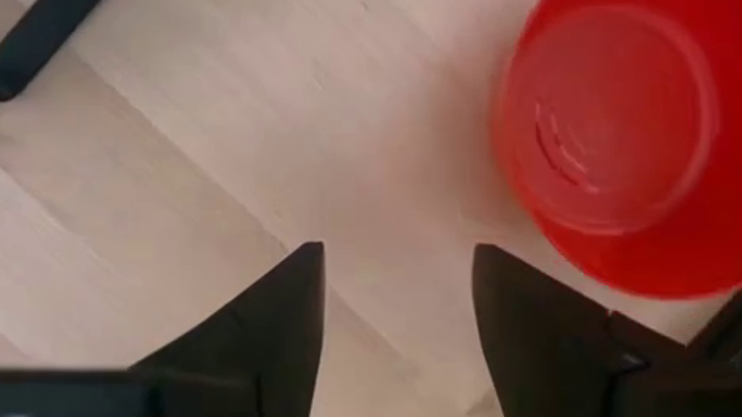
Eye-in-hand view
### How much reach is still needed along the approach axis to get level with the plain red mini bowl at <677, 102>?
Something like 12.1 cm.

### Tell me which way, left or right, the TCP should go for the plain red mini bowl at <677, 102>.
Right, no doubt.

